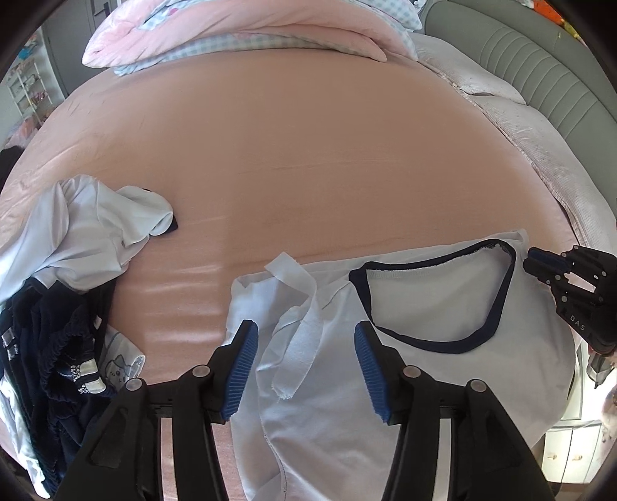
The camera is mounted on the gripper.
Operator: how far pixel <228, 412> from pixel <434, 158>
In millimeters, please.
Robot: 326 mm
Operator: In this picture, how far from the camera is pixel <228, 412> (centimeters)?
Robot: 6.4 cm
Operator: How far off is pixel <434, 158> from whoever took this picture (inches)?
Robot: 9.9 in
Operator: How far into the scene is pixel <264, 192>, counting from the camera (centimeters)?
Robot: 20.7 cm
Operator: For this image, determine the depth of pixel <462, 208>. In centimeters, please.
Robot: 22.0 cm
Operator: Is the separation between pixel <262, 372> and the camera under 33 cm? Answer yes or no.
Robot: yes
